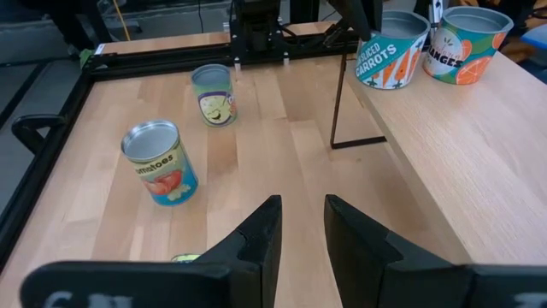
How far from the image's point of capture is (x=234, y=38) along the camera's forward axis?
0.65 m

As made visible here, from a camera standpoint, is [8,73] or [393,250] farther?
[8,73]

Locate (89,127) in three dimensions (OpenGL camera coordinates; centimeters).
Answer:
(-34.0, 5.4, -49.9)

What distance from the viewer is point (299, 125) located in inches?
19.31

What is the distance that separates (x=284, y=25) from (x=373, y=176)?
1.727 feet

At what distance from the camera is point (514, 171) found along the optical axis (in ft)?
0.76

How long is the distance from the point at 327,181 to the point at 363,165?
0.219 ft

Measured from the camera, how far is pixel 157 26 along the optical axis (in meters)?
2.68

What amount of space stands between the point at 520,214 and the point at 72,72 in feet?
9.33

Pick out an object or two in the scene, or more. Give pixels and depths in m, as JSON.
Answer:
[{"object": "blue carrot-label can", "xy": [389, 59], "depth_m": 0.278}]

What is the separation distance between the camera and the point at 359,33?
277mm

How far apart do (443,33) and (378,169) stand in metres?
0.20

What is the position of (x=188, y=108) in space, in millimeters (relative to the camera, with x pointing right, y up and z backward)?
(-168, 91, -529)

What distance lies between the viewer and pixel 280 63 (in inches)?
24.69

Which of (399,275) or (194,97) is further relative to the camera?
(194,97)

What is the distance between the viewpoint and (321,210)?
1.238 ft

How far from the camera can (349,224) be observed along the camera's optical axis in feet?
0.26

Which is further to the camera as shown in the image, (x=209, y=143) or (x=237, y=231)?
(x=209, y=143)
